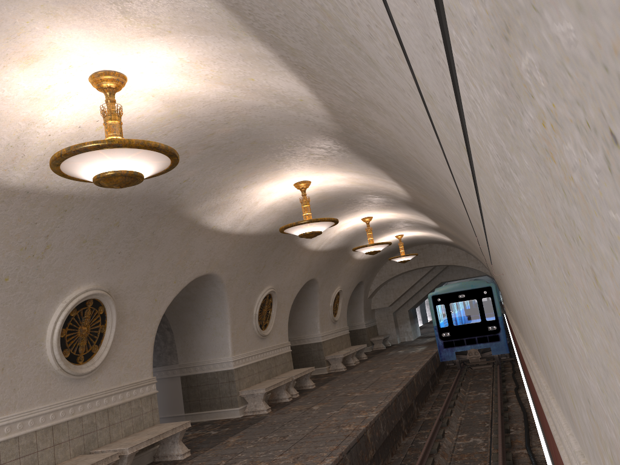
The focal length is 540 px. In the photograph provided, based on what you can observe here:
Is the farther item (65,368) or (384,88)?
(65,368)

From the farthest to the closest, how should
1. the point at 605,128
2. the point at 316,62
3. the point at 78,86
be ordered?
the point at 78,86 > the point at 316,62 > the point at 605,128

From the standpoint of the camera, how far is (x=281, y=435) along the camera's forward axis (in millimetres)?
8589

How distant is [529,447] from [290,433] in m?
4.05

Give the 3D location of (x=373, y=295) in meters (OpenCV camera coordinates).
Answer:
(2.80, 2.80, 23.72)

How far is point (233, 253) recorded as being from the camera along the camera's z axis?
34.0 feet

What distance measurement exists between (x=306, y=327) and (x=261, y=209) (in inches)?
319

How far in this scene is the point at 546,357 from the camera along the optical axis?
207 centimetres

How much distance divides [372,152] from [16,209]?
382cm

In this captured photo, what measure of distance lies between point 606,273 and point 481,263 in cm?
2236

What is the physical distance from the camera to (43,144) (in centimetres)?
512

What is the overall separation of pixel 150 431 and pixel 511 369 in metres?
14.0

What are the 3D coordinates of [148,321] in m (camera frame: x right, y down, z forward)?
(-2.58, 1.43, 8.57)

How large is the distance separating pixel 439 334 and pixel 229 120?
13.5m

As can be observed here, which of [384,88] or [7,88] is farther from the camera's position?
[7,88]

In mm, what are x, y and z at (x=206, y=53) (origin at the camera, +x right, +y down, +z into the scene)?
(-789, -1359, 4079)

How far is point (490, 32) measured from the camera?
0.43 metres

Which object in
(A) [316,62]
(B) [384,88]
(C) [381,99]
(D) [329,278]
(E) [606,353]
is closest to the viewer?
(E) [606,353]

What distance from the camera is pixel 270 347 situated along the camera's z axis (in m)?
13.1

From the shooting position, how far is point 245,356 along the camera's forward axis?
11.7m

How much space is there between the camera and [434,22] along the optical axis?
2.26 feet

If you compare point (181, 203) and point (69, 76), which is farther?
point (181, 203)

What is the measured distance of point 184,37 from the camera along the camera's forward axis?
3827 mm
